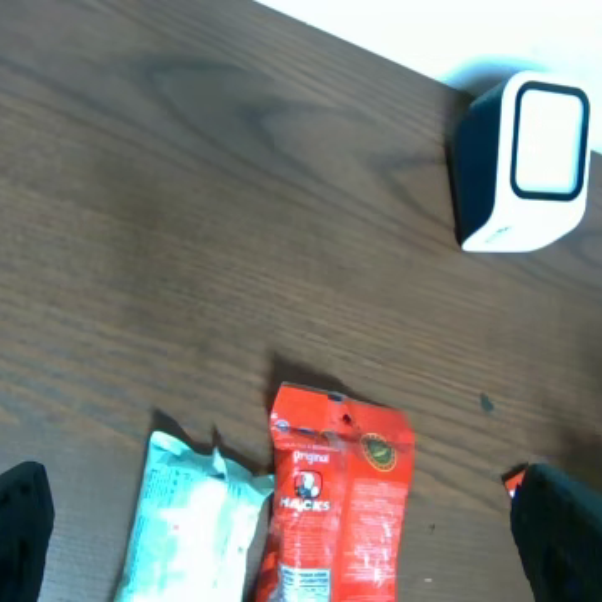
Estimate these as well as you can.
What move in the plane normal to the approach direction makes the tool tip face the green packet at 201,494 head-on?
4.5 centimetres left, 16.9 centimetres down
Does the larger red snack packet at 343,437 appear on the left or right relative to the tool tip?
Right
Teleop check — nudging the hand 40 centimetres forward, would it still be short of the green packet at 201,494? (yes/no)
No
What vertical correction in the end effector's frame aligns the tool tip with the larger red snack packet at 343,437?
16.3 centimetres down
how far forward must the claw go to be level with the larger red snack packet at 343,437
20.8 centimetres
